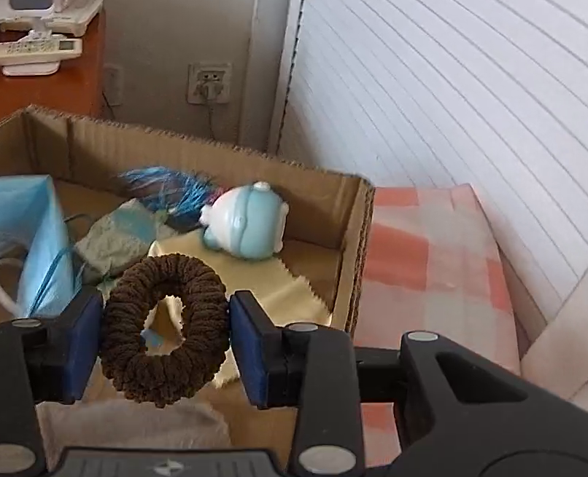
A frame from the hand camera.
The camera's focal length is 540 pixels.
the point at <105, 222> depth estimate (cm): 32.4
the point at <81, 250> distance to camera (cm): 29.7
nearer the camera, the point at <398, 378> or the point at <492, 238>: point at <398, 378>
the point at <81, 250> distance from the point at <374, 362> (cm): 23.9
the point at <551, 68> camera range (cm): 36.6
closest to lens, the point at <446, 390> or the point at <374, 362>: point at <446, 390>
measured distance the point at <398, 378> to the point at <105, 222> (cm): 26.6
